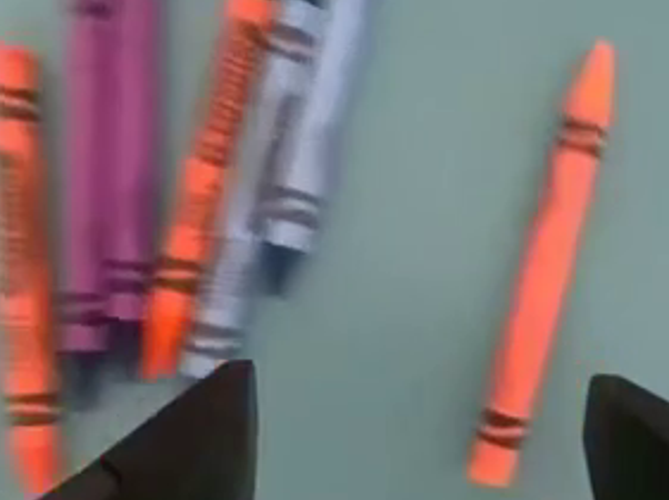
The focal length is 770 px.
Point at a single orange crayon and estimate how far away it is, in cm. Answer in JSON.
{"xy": [541, 275], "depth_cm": 13.4}
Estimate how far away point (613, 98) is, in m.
0.138
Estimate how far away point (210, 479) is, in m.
0.080
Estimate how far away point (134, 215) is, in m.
0.138
